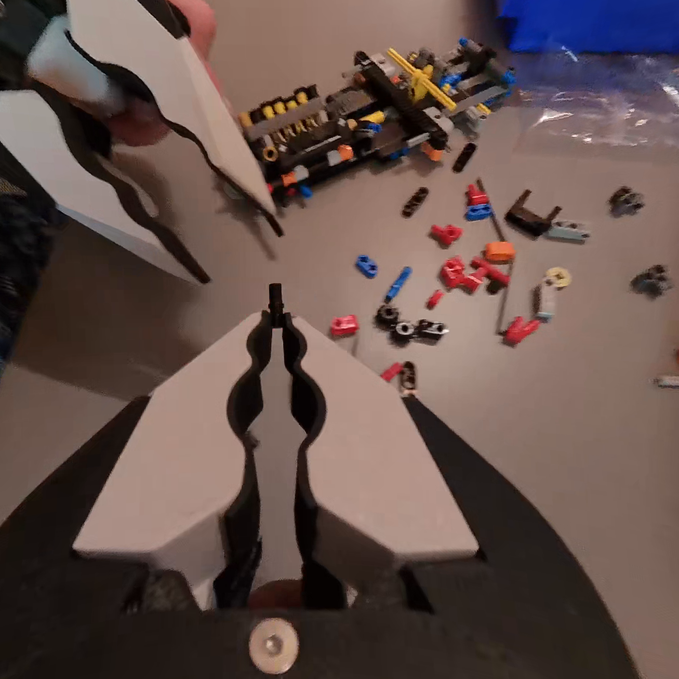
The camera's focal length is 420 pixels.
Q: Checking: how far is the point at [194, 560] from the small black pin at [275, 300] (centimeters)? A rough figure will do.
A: 10 cm.
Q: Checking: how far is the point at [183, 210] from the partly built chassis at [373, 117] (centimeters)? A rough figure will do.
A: 14 cm.
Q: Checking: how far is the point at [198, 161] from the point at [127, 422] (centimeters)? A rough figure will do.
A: 26 cm.
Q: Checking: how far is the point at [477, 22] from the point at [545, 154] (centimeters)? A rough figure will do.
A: 14 cm.
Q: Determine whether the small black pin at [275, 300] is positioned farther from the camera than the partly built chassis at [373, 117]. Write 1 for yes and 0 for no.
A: 0
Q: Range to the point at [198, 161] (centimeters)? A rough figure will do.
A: 29 cm.
